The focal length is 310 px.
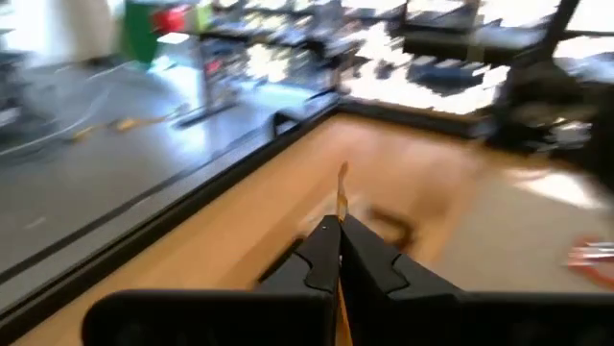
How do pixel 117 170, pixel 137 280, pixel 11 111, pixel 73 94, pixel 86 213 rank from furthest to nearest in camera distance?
1. pixel 73 94
2. pixel 11 111
3. pixel 117 170
4. pixel 86 213
5. pixel 137 280

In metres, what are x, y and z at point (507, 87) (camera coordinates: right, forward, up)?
(0.339, 0.529, 0.151)

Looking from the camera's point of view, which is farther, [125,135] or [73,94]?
[73,94]

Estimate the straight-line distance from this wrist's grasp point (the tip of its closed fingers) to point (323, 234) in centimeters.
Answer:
2.4

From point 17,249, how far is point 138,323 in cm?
178.8

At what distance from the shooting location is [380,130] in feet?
2.089

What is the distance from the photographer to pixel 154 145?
2.146 m

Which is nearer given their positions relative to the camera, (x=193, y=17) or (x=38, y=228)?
(x=38, y=228)

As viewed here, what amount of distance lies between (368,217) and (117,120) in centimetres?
268.0

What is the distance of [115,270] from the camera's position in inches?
11.79

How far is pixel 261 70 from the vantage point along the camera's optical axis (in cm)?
318.7

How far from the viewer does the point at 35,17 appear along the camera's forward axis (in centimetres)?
251.7

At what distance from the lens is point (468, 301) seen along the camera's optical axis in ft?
0.112

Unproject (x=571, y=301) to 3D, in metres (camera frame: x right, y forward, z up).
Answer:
(0.029, 0.034, -0.014)

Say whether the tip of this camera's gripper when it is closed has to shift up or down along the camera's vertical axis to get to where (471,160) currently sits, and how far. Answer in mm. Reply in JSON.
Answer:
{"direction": "up", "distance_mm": 47}

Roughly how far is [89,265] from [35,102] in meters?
3.004

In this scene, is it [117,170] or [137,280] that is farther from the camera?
[117,170]

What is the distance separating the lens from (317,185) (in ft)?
1.475

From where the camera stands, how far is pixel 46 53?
2.649 metres

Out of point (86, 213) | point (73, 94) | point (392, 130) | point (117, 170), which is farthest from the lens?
point (73, 94)

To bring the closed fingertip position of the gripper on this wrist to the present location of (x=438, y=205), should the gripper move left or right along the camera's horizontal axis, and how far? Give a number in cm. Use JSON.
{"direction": "right", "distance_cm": 16.4}

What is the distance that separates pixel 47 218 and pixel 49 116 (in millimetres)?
1381

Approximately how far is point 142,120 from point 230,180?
2432mm

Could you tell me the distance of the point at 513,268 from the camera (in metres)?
0.324

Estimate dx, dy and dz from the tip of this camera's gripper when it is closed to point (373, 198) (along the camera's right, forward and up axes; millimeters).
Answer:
(77, 316, -12)

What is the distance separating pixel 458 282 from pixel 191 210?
307 millimetres

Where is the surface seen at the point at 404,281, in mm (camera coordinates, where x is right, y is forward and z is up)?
(19, 62, -21)
